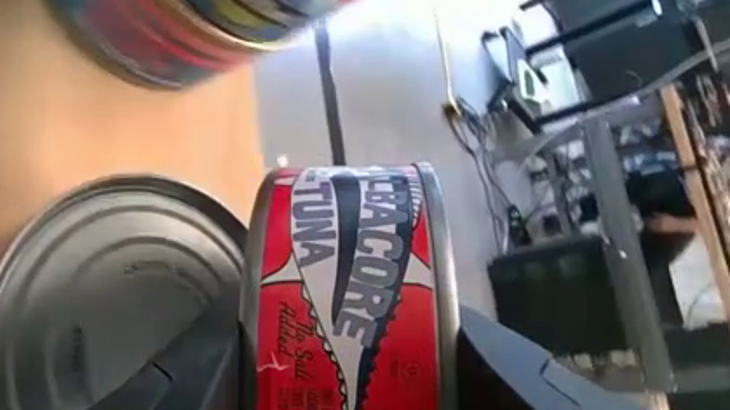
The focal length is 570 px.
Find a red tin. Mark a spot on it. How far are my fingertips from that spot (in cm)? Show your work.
Where the fingertips would meet: pixel (341, 314), depth ≈ 10.9 cm
Red tin: pixel (345, 341), depth ≈ 8.2 cm
Ahead = object depth - fingertip depth = 8.2 - 10.9 = -2.7 cm
Right of the fingertips ≈ -0.2 cm
Down from the fingertips ≈ -0.1 cm
Distance = √(ahead² + right² + down²) = √((-2.7)² + (-0.2)² + (-0.1)²) = 2.7 cm
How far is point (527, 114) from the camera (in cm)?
307.3
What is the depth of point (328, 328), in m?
0.083
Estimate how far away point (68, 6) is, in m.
0.159
